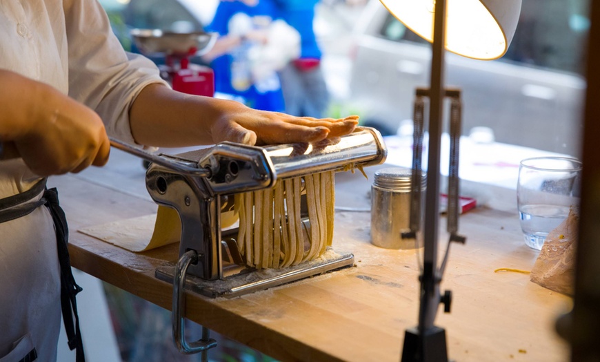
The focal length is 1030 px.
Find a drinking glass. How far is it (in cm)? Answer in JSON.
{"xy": [546, 195], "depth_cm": 131.3}
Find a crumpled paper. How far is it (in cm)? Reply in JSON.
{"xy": [558, 256], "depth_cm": 115.8}
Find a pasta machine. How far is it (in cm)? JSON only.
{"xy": [214, 197], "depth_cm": 112.6}
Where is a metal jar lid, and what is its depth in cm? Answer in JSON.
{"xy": [396, 179], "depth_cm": 128.3}
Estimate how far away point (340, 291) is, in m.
1.145
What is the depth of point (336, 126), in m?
1.174
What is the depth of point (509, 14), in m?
1.130
